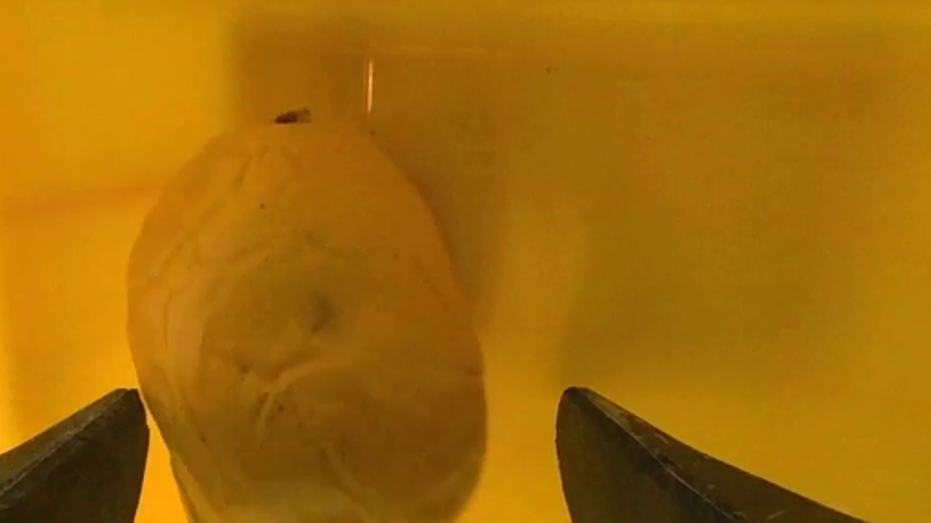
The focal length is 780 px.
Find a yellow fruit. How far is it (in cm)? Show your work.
Location: (300, 331)
Endpoints: (155, 421), (466, 309)
Span in pixels = √((466 - 155)² + (421 - 309)²) = 331 px
Actual span ≈ 5.5 cm
Depth = focal length · actual span / span in pixels = 780 · 5.5 / 331 = 13.0 cm
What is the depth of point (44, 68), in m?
0.133
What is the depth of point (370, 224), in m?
0.125
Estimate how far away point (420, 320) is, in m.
0.125
